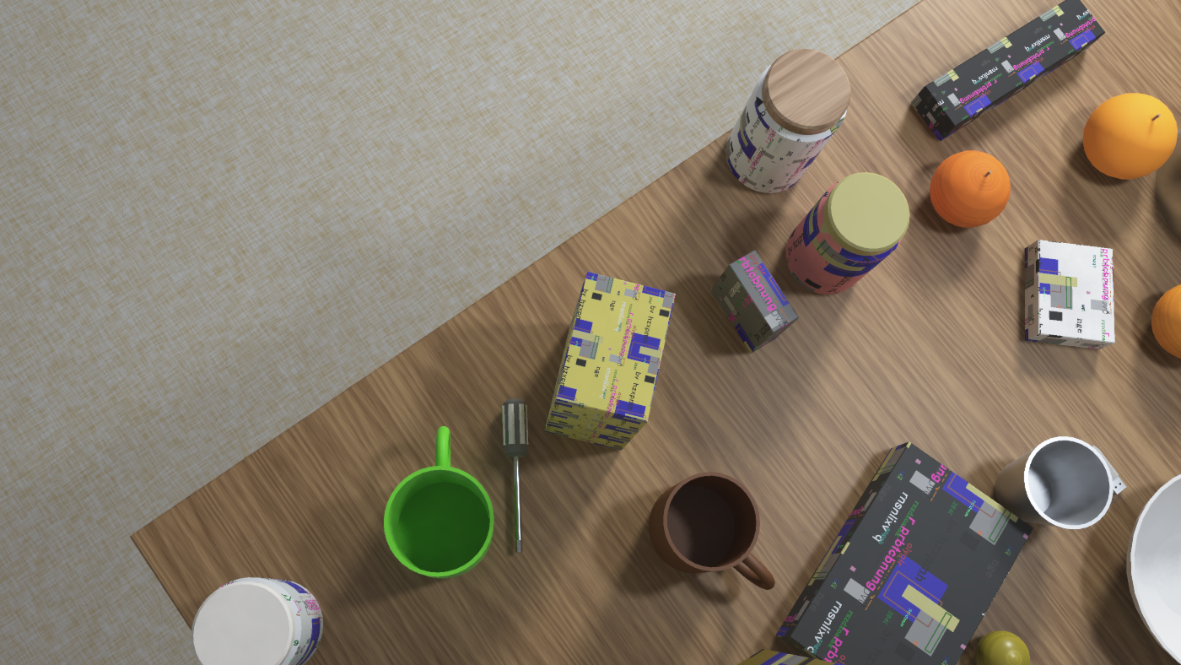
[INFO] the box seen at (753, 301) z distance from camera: 89.9 centimetres
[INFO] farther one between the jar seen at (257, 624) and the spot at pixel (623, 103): the spot at pixel (623, 103)
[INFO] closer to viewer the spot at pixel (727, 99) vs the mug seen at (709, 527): the mug seen at (709, 527)
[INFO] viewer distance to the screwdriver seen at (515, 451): 91.0 centimetres
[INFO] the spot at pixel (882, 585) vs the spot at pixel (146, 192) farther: the spot at pixel (146, 192)
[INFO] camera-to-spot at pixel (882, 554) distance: 89.4 centimetres
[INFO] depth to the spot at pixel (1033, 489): 96.1 centimetres
